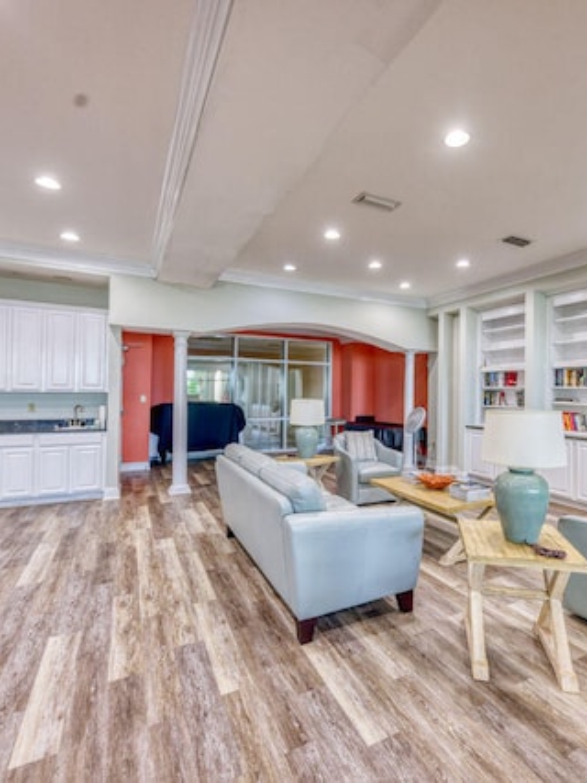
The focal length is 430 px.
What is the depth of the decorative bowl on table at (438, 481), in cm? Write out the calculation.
Edges: (415, 478), (455, 481)
Physical span: about 35.0 cm
Span in pixels = sqrt((455 - 415)^2 + (481 - 478)^2) = 40 px
Depth = focal length * physical span / span in pixels = 430 * 35.0 / 40 = 376.2 cm
